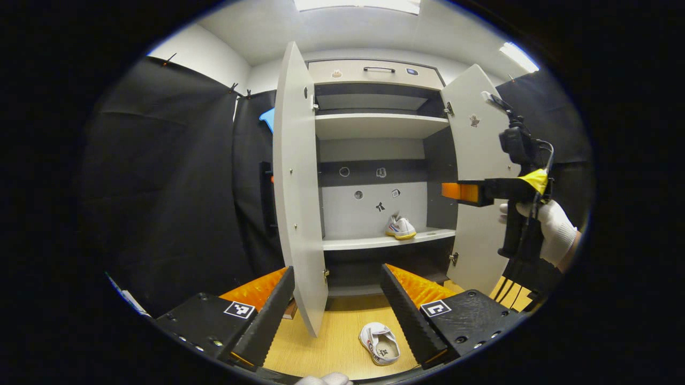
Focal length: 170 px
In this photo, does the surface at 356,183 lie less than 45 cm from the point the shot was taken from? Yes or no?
No.
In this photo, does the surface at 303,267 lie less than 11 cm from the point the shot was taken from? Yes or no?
No.
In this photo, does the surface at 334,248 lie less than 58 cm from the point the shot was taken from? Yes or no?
Yes.
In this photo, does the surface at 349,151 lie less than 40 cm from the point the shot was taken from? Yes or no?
No.
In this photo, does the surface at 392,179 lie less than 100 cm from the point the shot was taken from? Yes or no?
Yes.
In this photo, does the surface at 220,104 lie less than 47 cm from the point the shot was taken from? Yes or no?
No.
